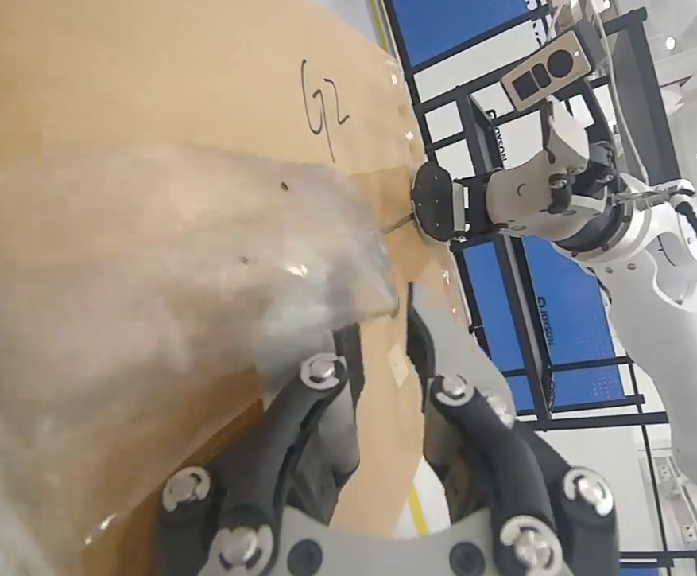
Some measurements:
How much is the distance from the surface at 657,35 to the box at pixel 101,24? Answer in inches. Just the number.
230.7

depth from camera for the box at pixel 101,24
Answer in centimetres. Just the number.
9.2

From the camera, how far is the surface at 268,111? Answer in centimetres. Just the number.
14.7

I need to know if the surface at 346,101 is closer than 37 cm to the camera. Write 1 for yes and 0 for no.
1

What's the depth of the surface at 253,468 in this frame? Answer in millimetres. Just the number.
74

